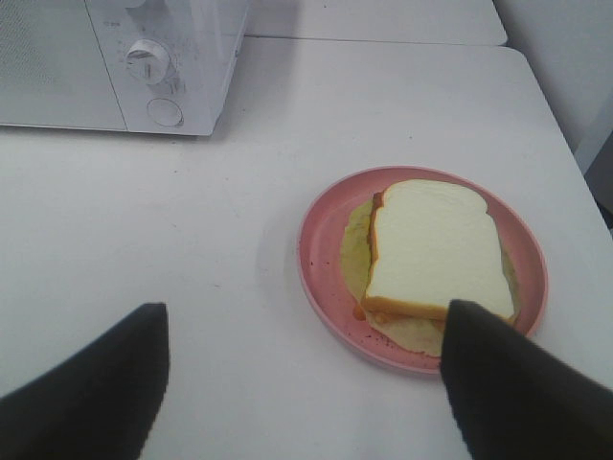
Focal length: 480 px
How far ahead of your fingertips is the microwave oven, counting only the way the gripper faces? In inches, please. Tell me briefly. 14.5 inches.
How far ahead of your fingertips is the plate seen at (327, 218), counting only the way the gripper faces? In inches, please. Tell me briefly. 12.5 inches.
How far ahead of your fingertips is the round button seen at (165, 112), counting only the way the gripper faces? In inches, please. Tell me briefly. 16.2 inches.
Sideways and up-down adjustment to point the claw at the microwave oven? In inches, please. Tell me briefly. Translate 5.9 inches to the left and 1.5 inches up.
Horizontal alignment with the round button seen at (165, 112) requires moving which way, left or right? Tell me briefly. Confirmed: left.
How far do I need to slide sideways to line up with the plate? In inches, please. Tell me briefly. 1.0 inches to the right, more or less.
